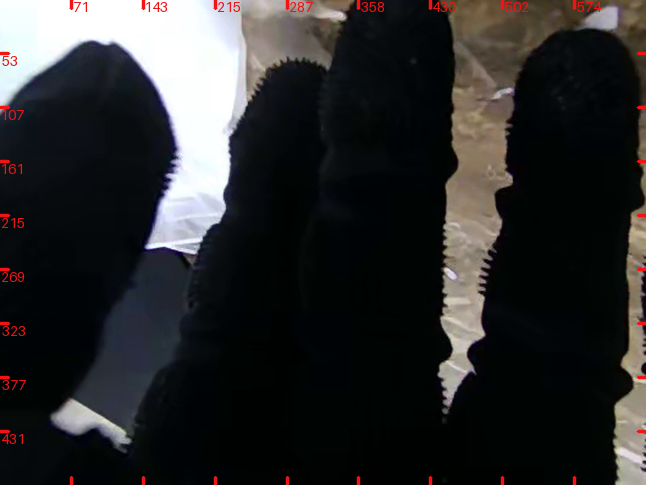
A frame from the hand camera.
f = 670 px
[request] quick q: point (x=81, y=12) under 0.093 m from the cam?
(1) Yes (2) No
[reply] (2)
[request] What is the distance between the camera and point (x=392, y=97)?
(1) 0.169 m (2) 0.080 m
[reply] (2)
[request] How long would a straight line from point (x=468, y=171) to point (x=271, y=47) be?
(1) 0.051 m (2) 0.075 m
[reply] (1)
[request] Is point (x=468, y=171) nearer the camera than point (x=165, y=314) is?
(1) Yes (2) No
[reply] (1)
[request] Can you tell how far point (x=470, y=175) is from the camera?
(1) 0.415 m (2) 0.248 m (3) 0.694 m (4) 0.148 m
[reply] (4)
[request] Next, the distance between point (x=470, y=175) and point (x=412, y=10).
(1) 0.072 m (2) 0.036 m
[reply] (1)
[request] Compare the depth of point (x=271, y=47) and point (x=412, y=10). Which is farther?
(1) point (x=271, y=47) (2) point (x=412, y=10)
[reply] (1)
